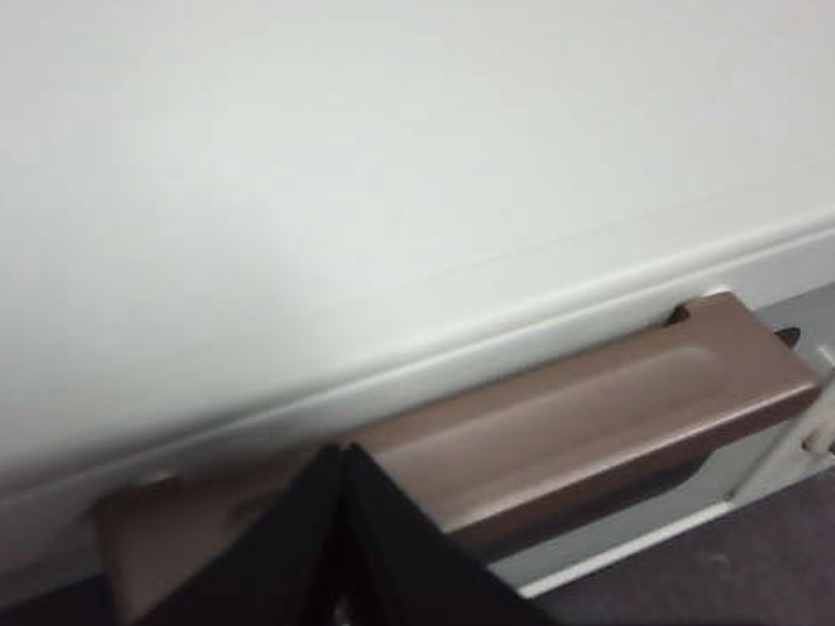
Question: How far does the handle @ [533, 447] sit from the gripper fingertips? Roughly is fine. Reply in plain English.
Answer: From the fingertips, the distance to the handle @ [533, 447] comes to 4 centimetres.

